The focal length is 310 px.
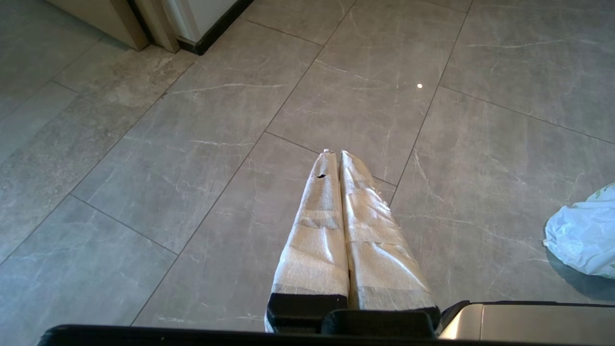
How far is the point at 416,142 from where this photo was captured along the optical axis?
902 mm

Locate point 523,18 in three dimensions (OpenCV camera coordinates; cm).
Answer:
(81.6, -60.3, 116.8)

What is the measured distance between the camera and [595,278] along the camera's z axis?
28.31 inches

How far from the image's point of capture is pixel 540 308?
0.453 meters

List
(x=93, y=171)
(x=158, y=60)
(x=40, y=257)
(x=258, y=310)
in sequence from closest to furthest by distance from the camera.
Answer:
1. (x=258, y=310)
2. (x=40, y=257)
3. (x=93, y=171)
4. (x=158, y=60)

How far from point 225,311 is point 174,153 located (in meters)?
0.460

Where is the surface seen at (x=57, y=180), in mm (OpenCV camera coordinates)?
(-680, 4, 848)

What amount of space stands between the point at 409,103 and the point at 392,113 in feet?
0.227

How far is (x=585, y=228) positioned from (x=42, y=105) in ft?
4.885

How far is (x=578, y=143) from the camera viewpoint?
35.34 inches

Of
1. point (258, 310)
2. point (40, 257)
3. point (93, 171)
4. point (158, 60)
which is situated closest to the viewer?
point (258, 310)

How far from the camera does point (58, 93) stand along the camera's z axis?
1.003 meters

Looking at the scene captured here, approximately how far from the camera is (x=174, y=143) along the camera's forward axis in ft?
2.959

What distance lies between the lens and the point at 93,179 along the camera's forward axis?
33.39 inches

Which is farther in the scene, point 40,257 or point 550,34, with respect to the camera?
point 550,34

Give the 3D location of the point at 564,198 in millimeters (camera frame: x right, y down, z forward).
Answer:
(677, 51, 816)

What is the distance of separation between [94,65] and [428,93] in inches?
44.17

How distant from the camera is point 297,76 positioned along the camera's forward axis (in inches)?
40.48

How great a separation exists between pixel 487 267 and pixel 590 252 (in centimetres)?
18.9

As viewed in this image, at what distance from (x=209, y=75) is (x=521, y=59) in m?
1.061

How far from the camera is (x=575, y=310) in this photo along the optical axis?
44.2 centimetres

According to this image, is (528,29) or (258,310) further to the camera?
(528,29)

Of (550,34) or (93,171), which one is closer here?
(93,171)
